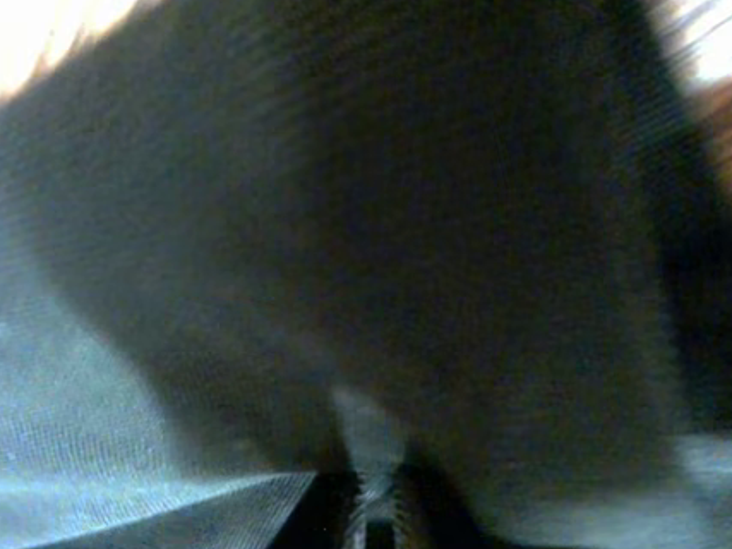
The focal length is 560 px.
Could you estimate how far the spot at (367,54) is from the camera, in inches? 2.5 inches
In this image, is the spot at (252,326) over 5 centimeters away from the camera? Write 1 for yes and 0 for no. 1
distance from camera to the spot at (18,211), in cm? 8.1 centimeters
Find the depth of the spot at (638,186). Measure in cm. 6.9 centimeters
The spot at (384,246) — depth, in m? 0.076 meters
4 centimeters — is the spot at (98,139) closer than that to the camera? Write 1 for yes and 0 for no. 0
